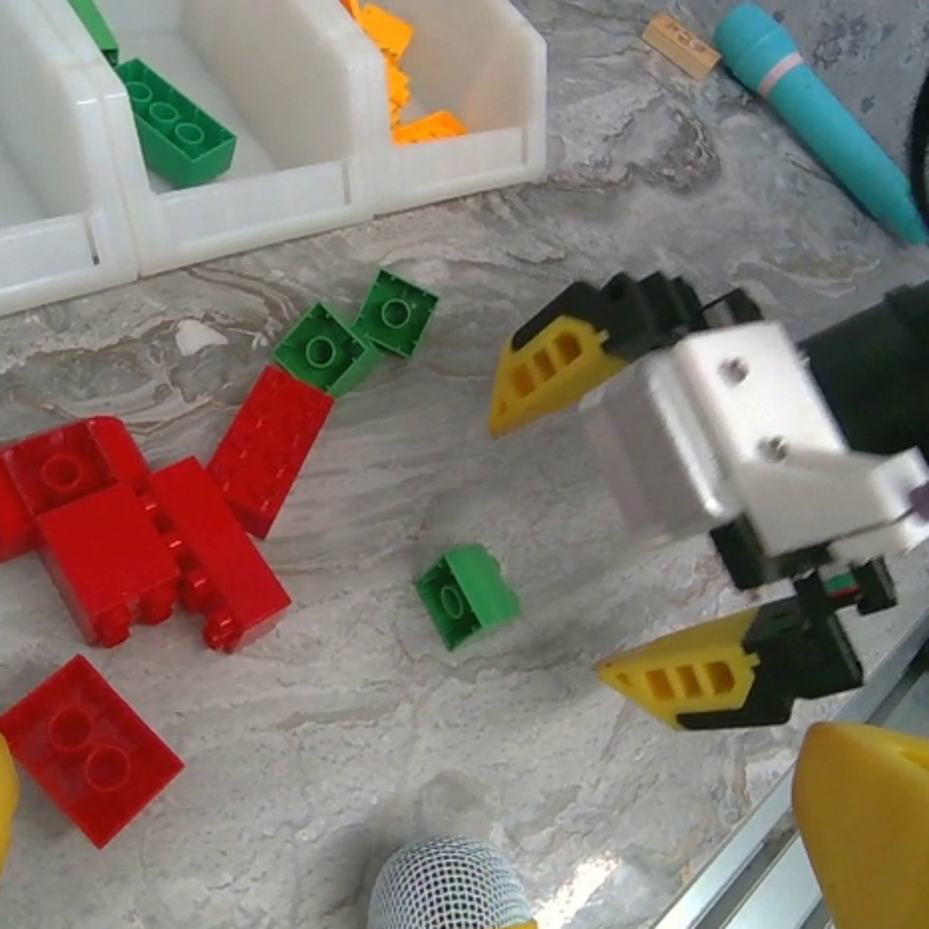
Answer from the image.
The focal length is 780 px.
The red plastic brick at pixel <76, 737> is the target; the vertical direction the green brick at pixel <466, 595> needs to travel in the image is down.
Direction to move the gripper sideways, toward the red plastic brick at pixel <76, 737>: left.
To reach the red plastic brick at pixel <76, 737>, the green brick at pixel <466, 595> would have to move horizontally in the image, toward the left.
